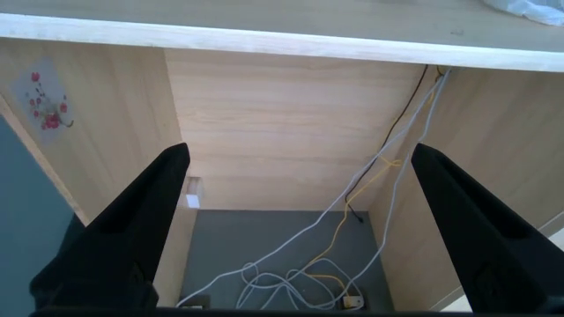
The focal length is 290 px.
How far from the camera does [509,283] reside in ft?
0.26

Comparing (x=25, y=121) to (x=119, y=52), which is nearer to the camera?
(x=25, y=121)

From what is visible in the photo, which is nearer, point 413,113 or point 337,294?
point 413,113

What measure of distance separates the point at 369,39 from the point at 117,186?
495 millimetres

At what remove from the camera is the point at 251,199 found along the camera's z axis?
1.22 m

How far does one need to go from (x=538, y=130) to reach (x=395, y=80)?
1.229 feet

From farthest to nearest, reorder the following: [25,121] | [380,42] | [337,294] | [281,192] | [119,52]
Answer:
[281,192] > [337,294] > [119,52] > [25,121] > [380,42]

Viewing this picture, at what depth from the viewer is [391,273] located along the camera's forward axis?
110.2cm

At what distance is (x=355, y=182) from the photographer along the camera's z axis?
1.17m

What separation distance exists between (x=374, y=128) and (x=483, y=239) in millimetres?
933

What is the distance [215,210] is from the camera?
4.123 ft

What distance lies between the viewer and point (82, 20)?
0.20m

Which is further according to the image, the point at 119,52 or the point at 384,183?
the point at 384,183

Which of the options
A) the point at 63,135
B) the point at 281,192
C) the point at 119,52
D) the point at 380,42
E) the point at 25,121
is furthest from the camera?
the point at 281,192

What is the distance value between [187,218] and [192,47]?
0.95 meters

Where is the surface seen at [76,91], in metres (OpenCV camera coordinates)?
(-0.279, -0.100, 0.394)

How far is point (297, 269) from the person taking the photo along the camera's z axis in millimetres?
1125

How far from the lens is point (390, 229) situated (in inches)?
43.48

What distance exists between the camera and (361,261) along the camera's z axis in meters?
1.16

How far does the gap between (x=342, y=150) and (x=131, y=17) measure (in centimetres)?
88.8

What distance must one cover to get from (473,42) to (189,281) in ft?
3.60

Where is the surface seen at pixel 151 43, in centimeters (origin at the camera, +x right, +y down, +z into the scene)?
(-9.8, -9.0, 21.6)

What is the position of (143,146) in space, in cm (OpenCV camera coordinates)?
(-30.5, -4.1, 63.8)
